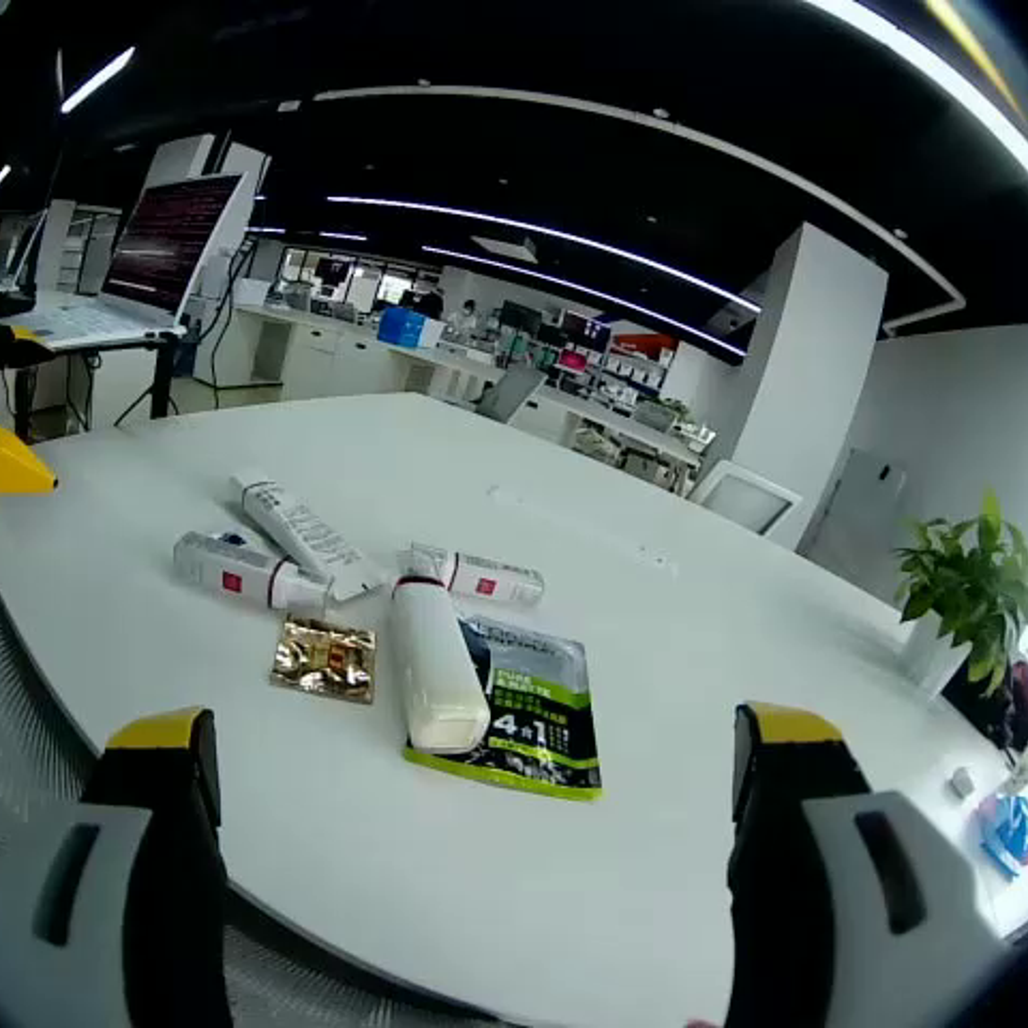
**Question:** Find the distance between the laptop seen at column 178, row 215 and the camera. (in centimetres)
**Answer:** approximately 46.6 cm

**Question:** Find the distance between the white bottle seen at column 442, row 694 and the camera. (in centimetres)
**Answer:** approximately 21.9 cm

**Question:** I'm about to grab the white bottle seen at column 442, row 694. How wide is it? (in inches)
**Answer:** approximately 1.5 in

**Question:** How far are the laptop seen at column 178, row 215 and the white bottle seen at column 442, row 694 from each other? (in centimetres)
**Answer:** approximately 74.8 cm

